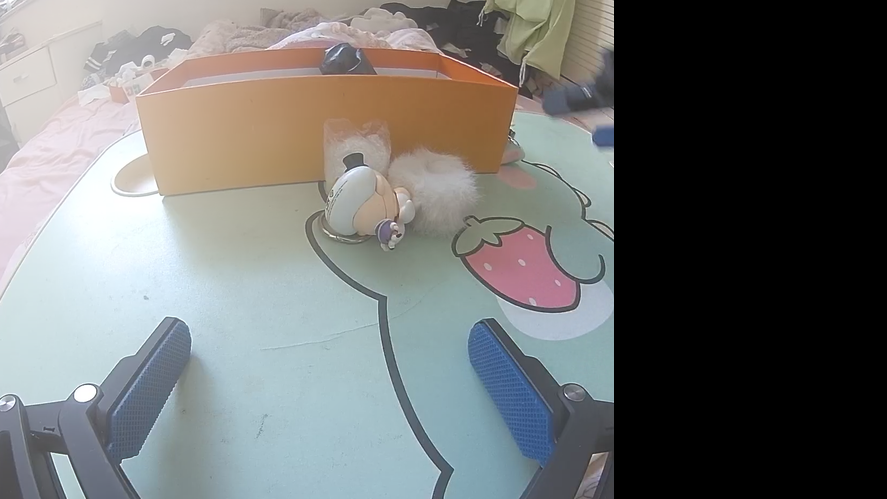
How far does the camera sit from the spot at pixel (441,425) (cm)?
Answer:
9.5 cm
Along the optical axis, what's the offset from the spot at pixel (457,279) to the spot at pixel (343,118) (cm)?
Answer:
3.0 cm
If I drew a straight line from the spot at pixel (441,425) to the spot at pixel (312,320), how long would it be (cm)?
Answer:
6.4 cm
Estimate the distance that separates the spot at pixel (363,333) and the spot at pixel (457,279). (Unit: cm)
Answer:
5.4 cm
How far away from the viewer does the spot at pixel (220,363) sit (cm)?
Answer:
11.7 cm
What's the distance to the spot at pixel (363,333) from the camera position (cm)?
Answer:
12.5 cm
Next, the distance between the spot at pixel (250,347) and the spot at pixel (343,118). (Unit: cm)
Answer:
12.7 cm
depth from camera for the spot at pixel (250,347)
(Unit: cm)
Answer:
12.2 cm
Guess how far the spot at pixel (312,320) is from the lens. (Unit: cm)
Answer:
13.1 cm
